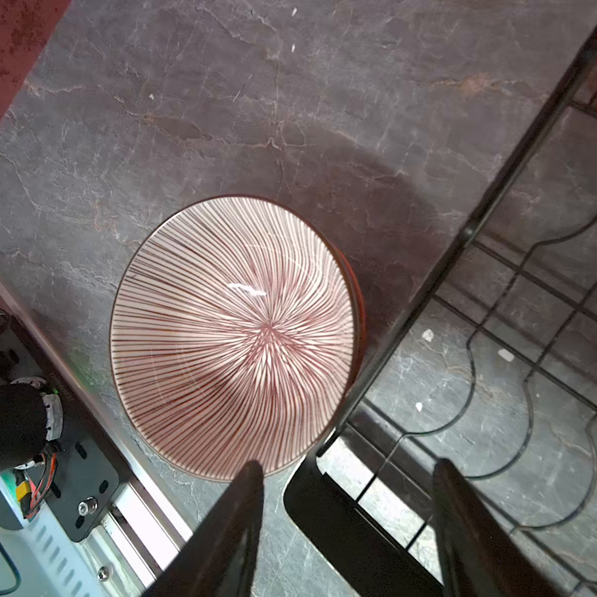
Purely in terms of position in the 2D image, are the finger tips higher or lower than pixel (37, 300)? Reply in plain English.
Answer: The finger tips are lower in the 2D image.
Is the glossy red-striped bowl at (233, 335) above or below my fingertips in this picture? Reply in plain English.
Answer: In the picture, the glossy red-striped bowl at (233, 335) is above the fingertips.
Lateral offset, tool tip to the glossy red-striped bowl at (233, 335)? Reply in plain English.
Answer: For the fingers to line up with the glossy red-striped bowl, the hand should shift 63 mm left.
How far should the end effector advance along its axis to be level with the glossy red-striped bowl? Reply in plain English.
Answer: The fingertips would draw even with the glossy red-striped bowl after a forward move of 97 mm.
